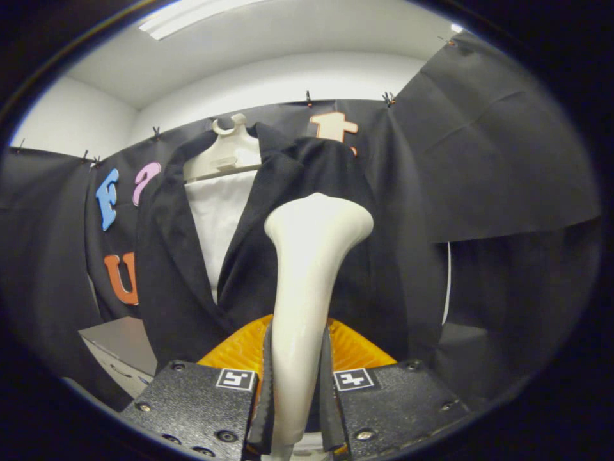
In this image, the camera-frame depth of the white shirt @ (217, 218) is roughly 10.2 inches.
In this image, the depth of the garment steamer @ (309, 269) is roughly 4.7 inches.
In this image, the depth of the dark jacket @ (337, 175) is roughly 10.0 inches.
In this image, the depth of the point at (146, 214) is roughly 10.3 inches.
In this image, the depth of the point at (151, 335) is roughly 8.5 inches.
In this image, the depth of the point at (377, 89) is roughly 30.0 inches.
